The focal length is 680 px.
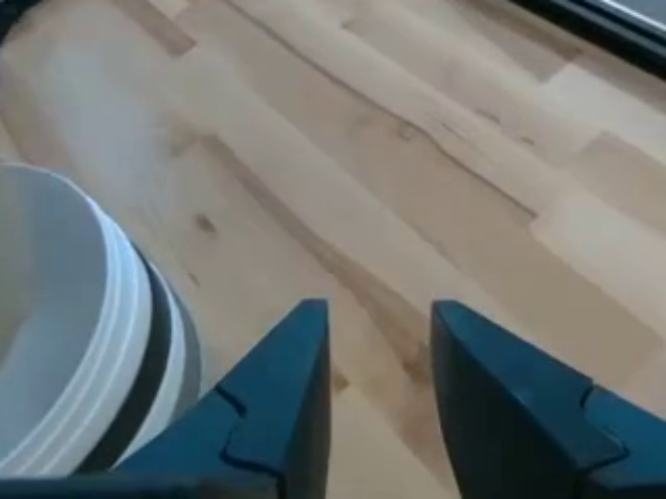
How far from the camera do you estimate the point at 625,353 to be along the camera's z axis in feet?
1.12

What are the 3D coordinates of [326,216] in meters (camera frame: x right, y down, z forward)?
(-0.004, -0.022, 0.432)

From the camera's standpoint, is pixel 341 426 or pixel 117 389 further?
pixel 341 426

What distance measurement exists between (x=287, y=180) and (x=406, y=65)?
0.405 ft

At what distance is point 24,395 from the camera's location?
0.814ft

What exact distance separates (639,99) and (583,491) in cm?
41.2

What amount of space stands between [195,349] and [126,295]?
0.279 feet

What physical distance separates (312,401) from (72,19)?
0.65 metres

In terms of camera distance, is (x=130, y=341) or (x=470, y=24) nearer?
(x=130, y=341)

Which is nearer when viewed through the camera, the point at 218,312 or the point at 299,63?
the point at 218,312

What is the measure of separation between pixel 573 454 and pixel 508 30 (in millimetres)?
462

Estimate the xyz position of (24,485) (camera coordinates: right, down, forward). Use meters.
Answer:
(-0.016, 0.012, 0.035)

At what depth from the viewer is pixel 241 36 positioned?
0.55 meters

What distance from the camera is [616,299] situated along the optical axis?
357 millimetres

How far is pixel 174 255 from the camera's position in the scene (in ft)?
1.46

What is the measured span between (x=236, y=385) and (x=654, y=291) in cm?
33.0

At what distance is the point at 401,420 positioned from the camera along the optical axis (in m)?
0.35

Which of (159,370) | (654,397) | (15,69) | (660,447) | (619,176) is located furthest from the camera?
(15,69)

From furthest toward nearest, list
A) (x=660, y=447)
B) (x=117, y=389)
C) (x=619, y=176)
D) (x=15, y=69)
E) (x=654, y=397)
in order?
(x=15, y=69) → (x=619, y=176) → (x=654, y=397) → (x=117, y=389) → (x=660, y=447)

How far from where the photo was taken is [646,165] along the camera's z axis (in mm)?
393

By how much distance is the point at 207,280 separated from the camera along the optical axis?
16.87 inches

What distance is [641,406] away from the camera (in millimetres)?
327

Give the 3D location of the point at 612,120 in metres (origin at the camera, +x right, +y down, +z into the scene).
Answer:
(0.173, -0.080, 0.416)
